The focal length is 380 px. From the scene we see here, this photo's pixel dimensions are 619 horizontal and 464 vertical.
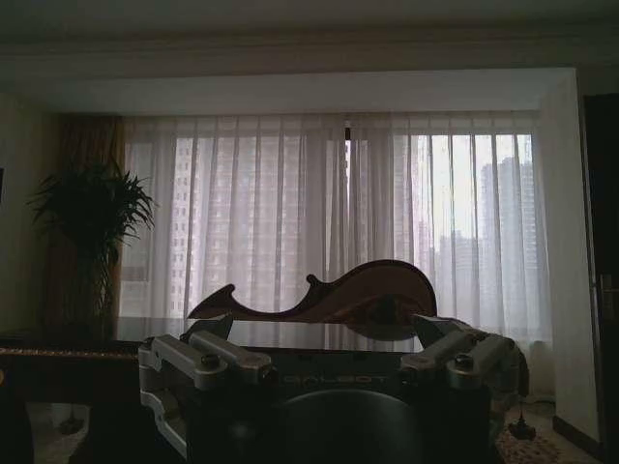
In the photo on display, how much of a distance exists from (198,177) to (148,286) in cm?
102.2

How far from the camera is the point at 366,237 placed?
10.176 ft

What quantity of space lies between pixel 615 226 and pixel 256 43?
230.6cm

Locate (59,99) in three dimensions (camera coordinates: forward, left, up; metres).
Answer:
(2.822, 1.852, 1.022)

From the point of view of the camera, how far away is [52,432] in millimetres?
2231

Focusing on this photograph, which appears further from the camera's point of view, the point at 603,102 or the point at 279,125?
the point at 279,125

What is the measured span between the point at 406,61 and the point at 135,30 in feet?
5.635

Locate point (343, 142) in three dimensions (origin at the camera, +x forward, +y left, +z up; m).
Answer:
(3.199, -0.327, 0.777)

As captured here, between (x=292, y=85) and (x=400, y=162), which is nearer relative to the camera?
(x=292, y=85)

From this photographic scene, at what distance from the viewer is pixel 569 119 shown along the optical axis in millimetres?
2262

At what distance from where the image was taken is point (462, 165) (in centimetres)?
309.8

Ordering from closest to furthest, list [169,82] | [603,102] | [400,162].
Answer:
[603,102] < [169,82] < [400,162]

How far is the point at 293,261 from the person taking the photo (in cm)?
311.2

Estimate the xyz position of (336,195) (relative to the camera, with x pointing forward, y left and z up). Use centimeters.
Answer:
(315.2, -25.7, 32.2)

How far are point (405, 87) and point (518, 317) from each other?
1.957m

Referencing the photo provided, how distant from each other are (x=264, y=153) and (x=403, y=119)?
121.2 cm

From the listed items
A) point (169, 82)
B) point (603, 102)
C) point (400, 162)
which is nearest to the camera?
point (603, 102)

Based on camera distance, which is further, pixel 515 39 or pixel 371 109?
pixel 371 109

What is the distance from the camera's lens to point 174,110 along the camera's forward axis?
309.6cm

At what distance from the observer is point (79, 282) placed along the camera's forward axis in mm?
2530

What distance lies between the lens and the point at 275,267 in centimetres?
311.3

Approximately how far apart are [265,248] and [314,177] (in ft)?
2.383

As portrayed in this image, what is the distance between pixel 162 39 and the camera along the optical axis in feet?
7.978
